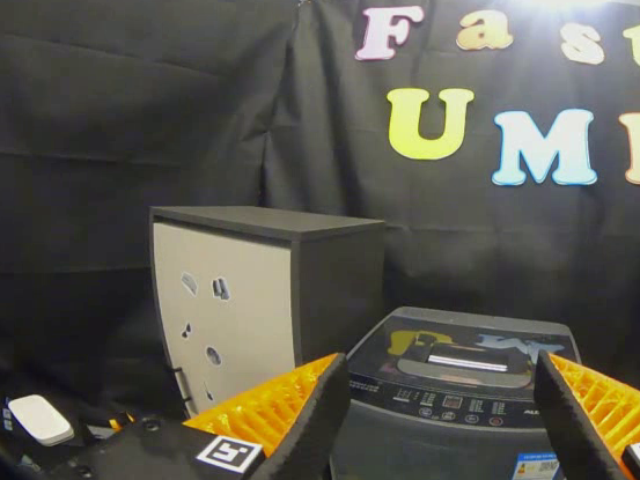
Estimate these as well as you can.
point (591, 155) depth (from camera) (millimeters) = 974
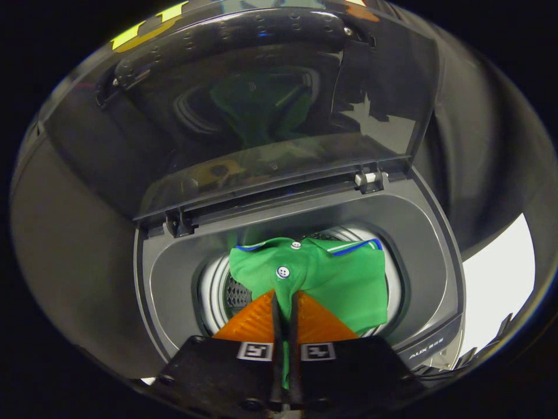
the top-loading washing machine located at (424, 244) depth (from camera) (millimeters) = 165
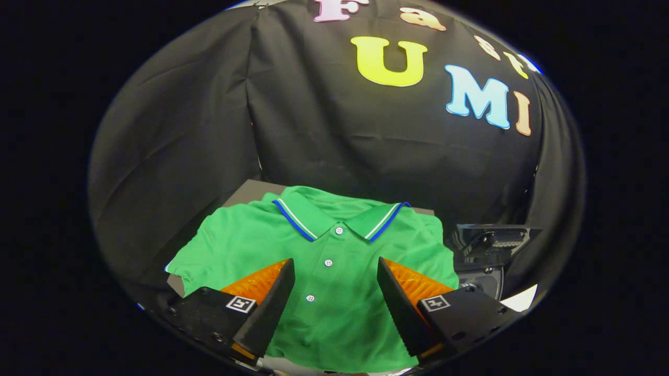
the desk located at (251, 189) depth (from camera) (millimeters) = 312
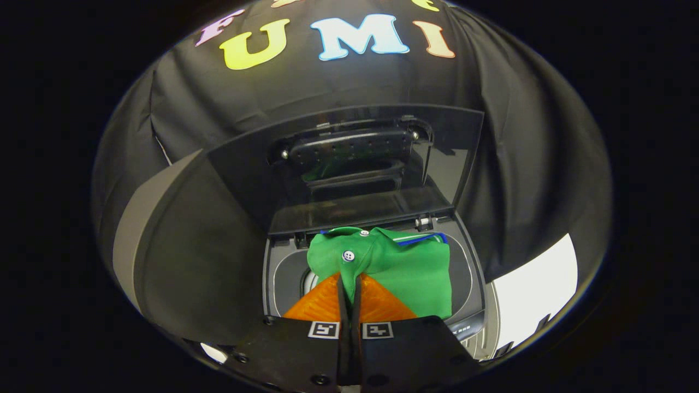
the dark washing machine located at (469, 284) depth (from camera) (millimeters) = 216
